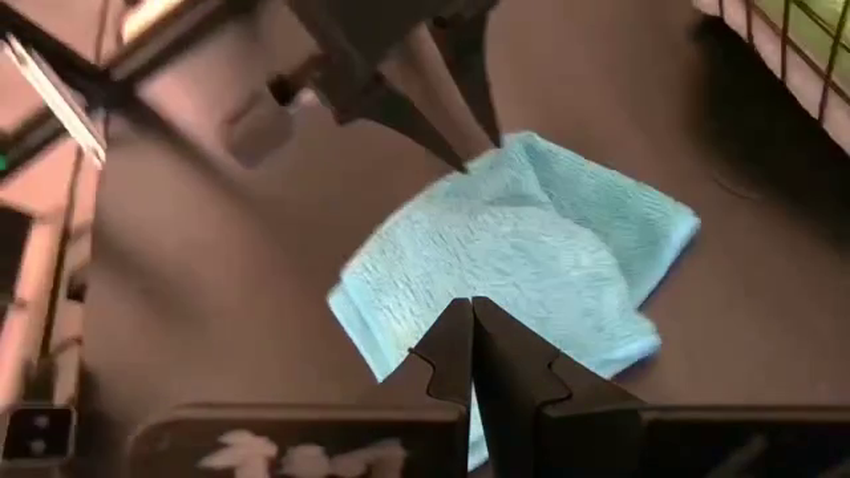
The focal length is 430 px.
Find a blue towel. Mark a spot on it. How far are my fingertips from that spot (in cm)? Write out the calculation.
Where the fingertips would meet: pixel (467, 314), depth ~ 10.9 cm
Blue towel: pixel (541, 233), depth ~ 23.5 cm
Forward = object depth - fingertip depth = 23.5 - 10.9 = 12.6 cm
Right of the fingertips ~ 5.2 cm
Down from the fingertips ~ -2.3 cm
Distance = sqrt(forward**2 + right**2 + down**2) = sqrt(12.6**2 + 5.2**2 + (-2.3)**2) = 13.8 cm
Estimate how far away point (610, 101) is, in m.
0.269
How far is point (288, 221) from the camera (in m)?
0.341
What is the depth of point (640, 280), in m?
0.215
